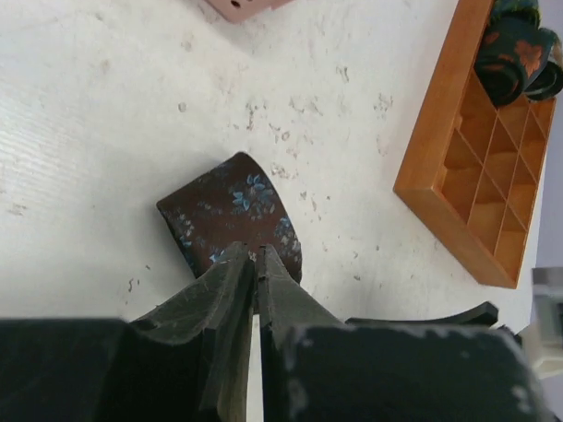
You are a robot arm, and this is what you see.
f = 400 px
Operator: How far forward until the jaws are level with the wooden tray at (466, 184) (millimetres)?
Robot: I'd say 252mm.
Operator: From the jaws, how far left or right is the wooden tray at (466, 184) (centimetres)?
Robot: About 24.8cm to the right.
